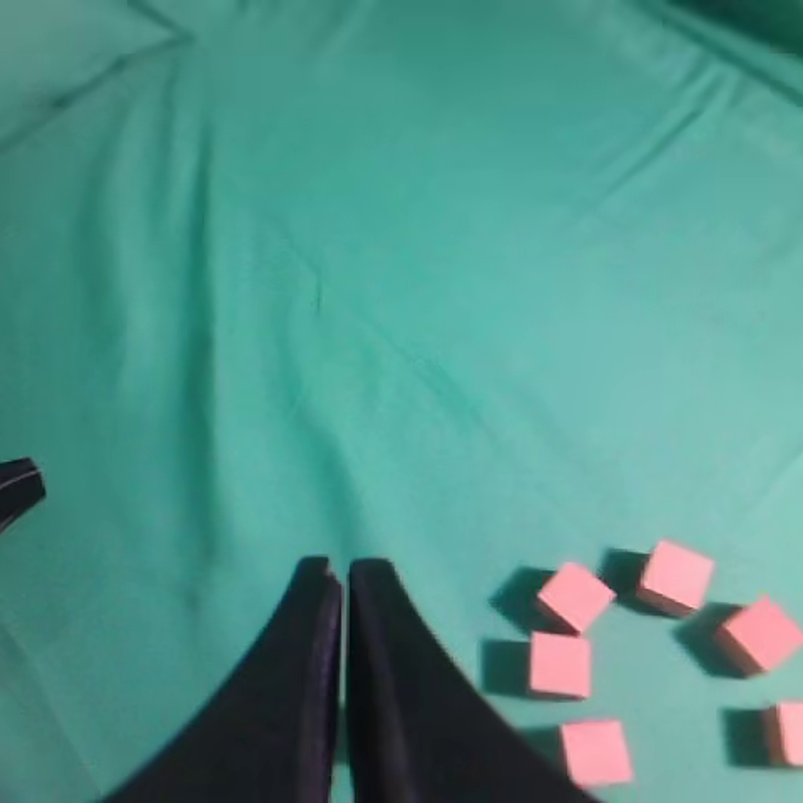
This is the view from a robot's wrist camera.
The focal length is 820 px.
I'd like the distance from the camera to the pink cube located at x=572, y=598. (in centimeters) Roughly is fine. Maybe 46 centimeters.
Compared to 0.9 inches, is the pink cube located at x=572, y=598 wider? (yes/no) yes
